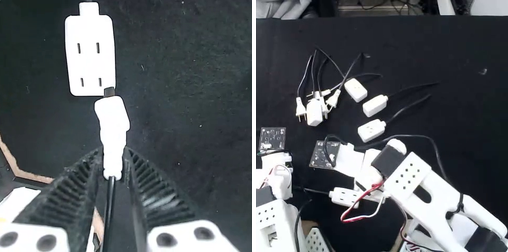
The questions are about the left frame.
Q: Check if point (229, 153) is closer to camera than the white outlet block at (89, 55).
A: No
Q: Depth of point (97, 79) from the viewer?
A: 6.0 inches
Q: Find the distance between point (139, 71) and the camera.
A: 6.6 inches
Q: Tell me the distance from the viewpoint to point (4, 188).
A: 8.0 inches
